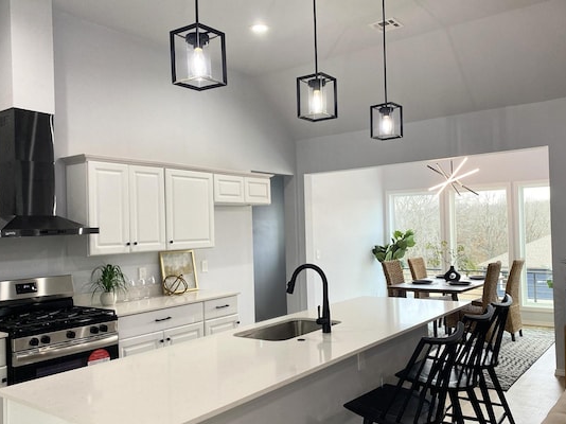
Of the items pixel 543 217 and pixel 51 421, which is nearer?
pixel 51 421

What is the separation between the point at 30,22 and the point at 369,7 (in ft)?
8.53

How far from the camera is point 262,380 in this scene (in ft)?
6.58

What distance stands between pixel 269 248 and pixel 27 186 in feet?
11.2

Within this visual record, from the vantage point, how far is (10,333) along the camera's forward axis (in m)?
3.21

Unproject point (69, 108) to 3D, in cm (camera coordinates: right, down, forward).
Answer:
(-177, -86, 426)

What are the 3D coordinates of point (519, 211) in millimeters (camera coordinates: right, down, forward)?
(3639, -7, 7715)

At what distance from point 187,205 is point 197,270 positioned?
3.07 feet

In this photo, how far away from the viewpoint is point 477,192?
8.15 meters

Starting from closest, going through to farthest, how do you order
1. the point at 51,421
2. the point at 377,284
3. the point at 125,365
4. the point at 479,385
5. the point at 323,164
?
the point at 51,421 → the point at 125,365 → the point at 479,385 → the point at 323,164 → the point at 377,284

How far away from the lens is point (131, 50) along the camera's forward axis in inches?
188

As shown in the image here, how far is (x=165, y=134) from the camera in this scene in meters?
5.05

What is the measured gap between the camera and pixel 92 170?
398 centimetres

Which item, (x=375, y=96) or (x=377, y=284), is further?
(x=377, y=284)

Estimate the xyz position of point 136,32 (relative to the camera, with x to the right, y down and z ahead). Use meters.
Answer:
(-1.33, -1.63, 4.67)

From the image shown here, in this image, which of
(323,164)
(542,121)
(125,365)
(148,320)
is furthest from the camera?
(323,164)

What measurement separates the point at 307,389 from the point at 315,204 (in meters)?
5.01

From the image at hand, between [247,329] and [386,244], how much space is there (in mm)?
6603

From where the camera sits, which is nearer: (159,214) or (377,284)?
(159,214)

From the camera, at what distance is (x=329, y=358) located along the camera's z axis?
229cm

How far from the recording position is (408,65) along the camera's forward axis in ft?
16.8

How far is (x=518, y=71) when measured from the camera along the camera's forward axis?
188 inches

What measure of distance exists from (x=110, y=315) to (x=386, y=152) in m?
3.68
